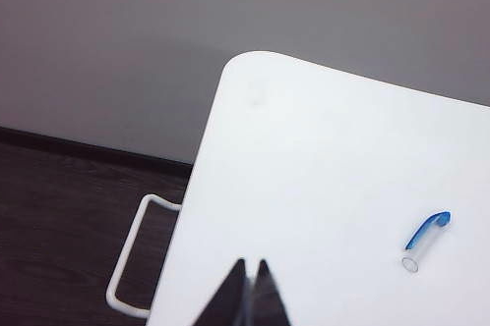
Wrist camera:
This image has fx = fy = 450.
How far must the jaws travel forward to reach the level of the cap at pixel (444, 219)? Approximately 20 centimetres.
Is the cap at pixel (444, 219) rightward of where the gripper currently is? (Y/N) Y.
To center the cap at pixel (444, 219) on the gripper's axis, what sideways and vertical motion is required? 13 centimetres right, 18 centimetres down.
